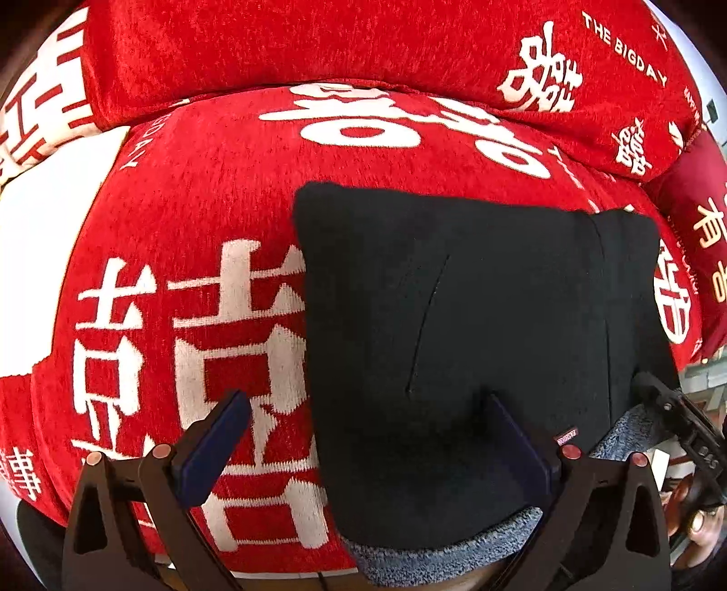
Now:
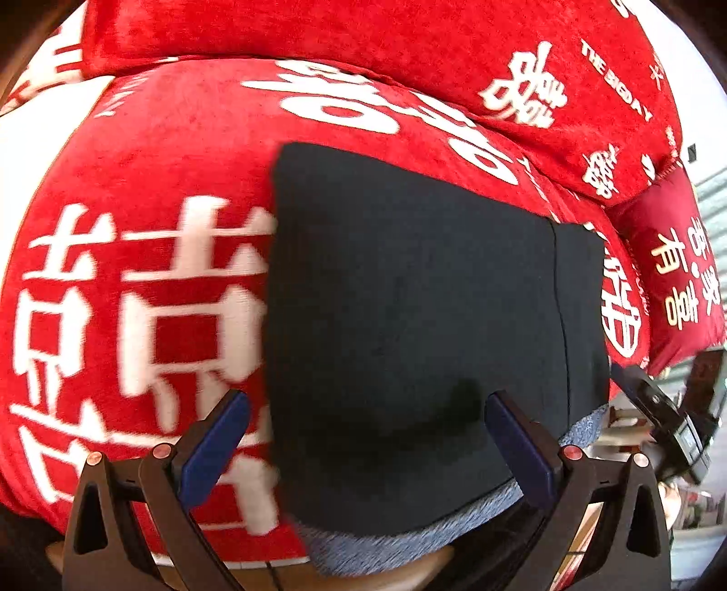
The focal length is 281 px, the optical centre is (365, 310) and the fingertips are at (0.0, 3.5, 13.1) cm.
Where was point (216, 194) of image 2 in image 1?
[248, 237]
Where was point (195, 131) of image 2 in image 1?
[219, 175]
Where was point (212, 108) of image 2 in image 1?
[232, 148]
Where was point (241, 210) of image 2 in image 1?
[274, 251]
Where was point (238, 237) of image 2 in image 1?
[275, 278]
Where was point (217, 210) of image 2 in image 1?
[252, 253]
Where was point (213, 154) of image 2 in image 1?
[239, 197]
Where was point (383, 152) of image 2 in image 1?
[408, 169]
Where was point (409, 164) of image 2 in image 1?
[434, 176]
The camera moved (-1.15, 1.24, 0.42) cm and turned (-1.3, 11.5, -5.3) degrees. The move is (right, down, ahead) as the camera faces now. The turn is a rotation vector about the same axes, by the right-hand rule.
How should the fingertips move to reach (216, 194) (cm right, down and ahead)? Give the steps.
Same point in image 1: (248, 237)
Lens distortion: too large to triangulate
Depth by eye ≈ 15.1 cm
Right of the camera ≈ -9.6 cm
Down from the camera ≈ -7.4 cm
From the fingertips = (right, down, depth) - fingertips = (-9.6, -7.4, 15.1) - (0.0, 3.5, 13.1) = (-9.6, -10.9, 2.0) cm
If I closed now, would that point be between the fingertips? no
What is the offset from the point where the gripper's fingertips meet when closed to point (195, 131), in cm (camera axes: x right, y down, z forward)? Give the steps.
Same point in image 1: (219, 175)
Lens distortion: too large to triangulate
Depth by eye ≈ 16.3 cm
Right of the camera ≈ -13.8 cm
Down from the camera ≈ -14.5 cm
From the fingertips = (right, down, depth) - fingertips = (-13.8, -14.5, 16.3) - (0.0, 3.5, 13.1) = (-13.8, -18.0, 3.2) cm
If I closed now, would that point be between the fingertips? no
